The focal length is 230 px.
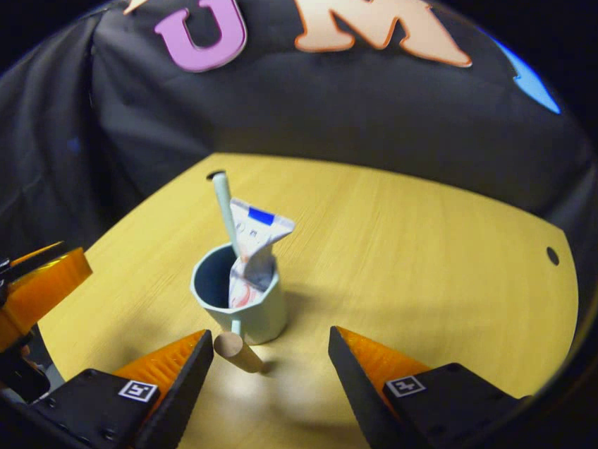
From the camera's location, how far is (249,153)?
2.083 ft

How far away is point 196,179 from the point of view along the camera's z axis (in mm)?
609

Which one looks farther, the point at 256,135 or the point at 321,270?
the point at 256,135

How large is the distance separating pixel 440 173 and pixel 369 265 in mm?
333

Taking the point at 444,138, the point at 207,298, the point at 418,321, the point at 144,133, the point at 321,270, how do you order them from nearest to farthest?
the point at 207,298
the point at 418,321
the point at 321,270
the point at 444,138
the point at 144,133

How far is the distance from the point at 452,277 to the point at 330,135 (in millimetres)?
416

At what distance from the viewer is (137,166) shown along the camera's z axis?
0.605 meters

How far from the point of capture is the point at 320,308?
266mm

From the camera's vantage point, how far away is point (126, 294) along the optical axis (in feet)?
0.944

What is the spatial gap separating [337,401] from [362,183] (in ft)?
1.544

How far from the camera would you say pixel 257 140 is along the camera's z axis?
568 millimetres

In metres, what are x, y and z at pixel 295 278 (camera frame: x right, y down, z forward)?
(-0.003, 0.085, 0.307)

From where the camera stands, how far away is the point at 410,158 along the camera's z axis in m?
0.451

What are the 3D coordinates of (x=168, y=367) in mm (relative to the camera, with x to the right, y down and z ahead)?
(-64, 82, 78)

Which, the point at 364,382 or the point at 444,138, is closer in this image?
the point at 364,382

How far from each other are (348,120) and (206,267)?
0.441 meters

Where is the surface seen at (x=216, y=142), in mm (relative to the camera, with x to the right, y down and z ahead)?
(-230, -276, 588)

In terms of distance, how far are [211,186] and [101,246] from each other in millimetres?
347

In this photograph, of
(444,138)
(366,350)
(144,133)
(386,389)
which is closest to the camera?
(386,389)

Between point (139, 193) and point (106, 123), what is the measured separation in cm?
34.0

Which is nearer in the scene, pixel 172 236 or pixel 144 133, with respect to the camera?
pixel 172 236

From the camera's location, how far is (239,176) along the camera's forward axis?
22.85 inches

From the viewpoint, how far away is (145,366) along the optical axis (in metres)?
0.073
